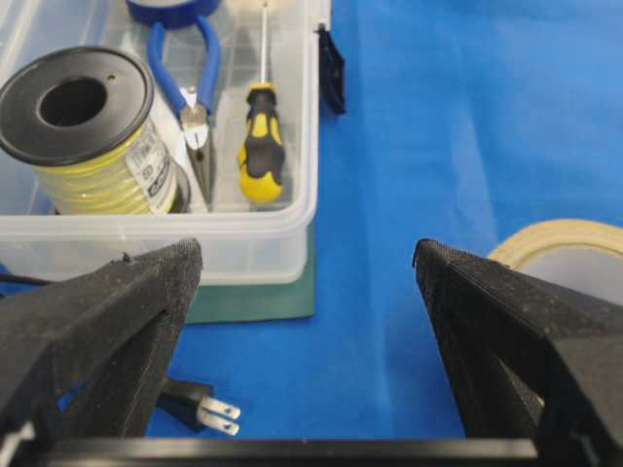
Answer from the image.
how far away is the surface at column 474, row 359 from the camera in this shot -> 13.4 cm
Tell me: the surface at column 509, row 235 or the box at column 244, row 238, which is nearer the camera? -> the box at column 244, row 238
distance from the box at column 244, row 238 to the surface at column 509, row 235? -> 16.5 cm
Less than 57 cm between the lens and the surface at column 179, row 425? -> yes
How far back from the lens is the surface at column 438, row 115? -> 41.7 cm
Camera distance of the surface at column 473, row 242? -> 36.1 cm
